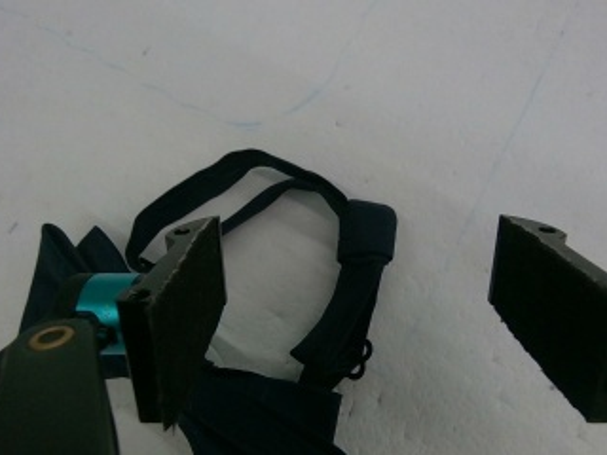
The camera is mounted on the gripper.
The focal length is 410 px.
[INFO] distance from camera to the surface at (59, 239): 11.8 centimetres
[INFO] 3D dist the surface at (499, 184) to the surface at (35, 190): 18.0 centimetres
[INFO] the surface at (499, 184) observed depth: 14.8 centimetres
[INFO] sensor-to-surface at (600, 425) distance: 12.5 centimetres
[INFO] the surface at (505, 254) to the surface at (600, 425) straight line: 7.8 centimetres
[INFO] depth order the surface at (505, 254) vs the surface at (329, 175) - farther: The surface at (329, 175)
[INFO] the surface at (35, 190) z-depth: 16.7 centimetres
